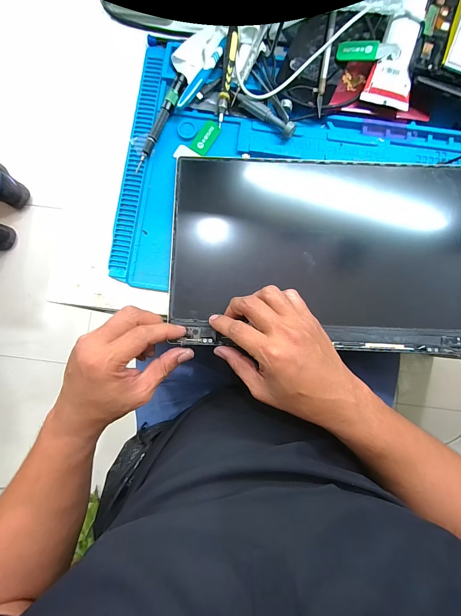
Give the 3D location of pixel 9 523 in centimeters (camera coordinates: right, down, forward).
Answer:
(-21.7, 21.1, 26.7)

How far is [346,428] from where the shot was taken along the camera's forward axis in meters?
0.253

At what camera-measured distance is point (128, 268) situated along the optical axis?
12.89 inches

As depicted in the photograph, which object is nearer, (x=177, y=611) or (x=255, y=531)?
(x=177, y=611)

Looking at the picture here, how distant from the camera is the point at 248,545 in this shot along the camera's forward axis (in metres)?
0.192

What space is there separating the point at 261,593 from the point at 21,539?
0.248 metres

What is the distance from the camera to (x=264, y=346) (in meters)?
0.242

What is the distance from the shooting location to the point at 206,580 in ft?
0.568

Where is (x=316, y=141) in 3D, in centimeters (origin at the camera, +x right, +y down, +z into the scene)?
(10.9, -21.1, 34.4)

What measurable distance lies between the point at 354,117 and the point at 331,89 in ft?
0.146

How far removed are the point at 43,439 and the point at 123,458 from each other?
0.187 metres

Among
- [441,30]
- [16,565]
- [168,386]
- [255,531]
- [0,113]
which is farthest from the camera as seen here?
[0,113]

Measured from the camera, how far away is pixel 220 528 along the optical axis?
20.3 cm

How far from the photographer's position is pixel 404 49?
31.8 centimetres

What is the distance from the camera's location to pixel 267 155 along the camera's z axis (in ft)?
1.121

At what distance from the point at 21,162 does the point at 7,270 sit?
477 millimetres

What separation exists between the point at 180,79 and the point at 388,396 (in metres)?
0.620

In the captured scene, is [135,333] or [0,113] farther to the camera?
[0,113]

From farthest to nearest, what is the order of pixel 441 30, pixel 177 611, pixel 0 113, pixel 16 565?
pixel 0 113 → pixel 441 30 → pixel 16 565 → pixel 177 611

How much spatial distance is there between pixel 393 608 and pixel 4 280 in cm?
137.8

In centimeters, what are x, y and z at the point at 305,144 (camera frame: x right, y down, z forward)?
(9.4, -20.5, 34.3)

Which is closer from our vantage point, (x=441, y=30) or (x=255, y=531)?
(x=255, y=531)

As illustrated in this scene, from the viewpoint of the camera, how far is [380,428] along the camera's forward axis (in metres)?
0.255
